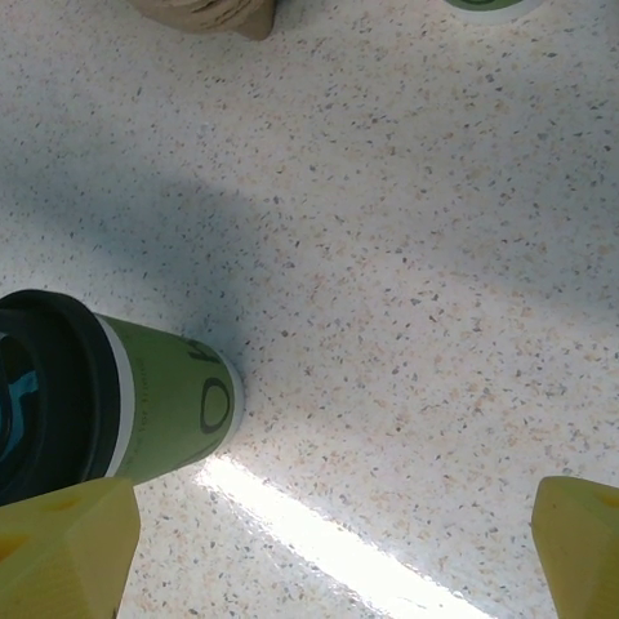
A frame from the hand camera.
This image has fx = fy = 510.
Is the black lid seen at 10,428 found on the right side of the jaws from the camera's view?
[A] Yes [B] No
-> [B]
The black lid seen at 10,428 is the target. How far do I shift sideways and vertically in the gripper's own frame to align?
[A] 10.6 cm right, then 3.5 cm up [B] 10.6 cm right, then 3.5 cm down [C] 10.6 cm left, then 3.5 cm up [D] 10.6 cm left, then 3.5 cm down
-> [D]
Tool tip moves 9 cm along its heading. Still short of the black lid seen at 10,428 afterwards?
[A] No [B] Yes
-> [A]
